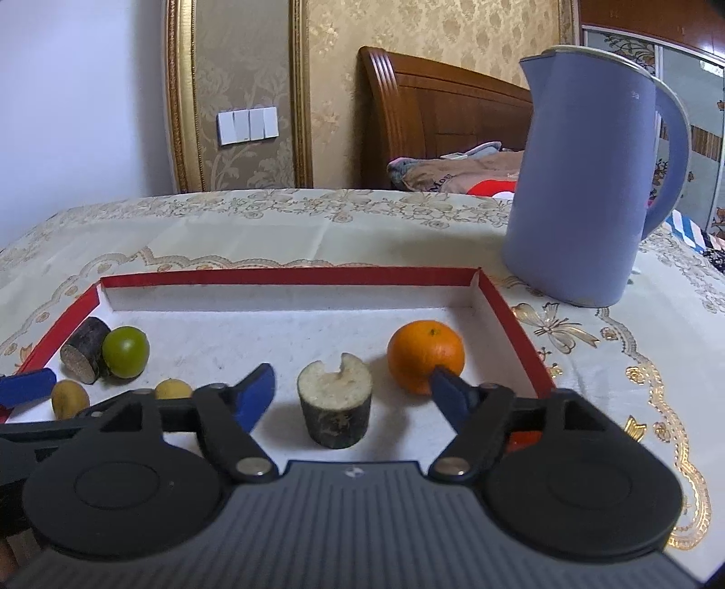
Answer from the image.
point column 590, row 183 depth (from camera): 9 inches
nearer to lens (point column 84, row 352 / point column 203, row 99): point column 84, row 352
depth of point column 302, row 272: 9 inches
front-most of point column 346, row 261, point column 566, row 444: point column 566, row 444
